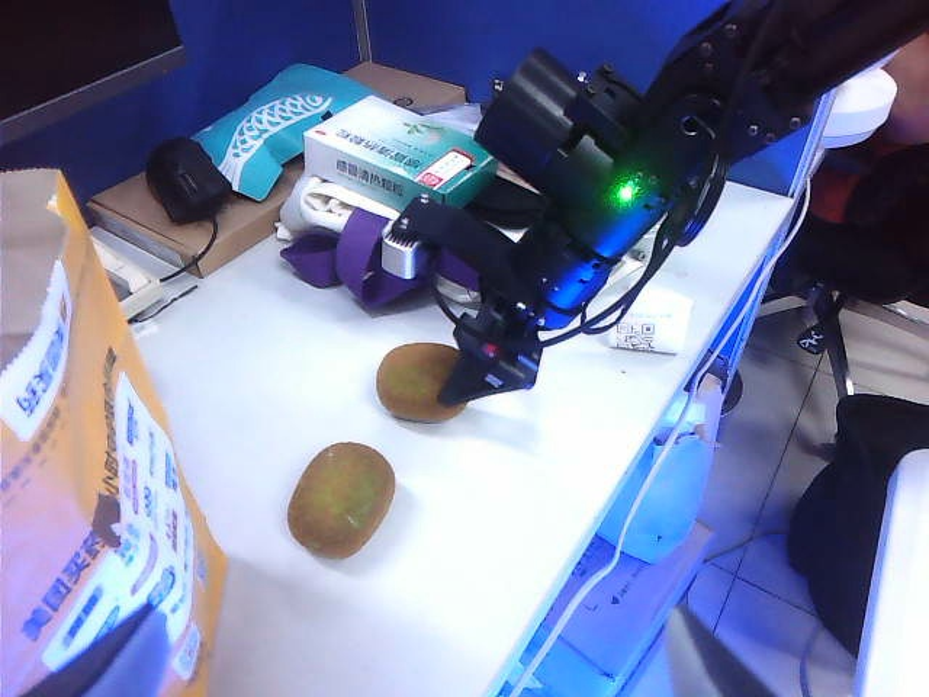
Straight-line distance, gripper fingertips to the kiwifruit at (414,371)? (Unit: inches)
14.9 in.
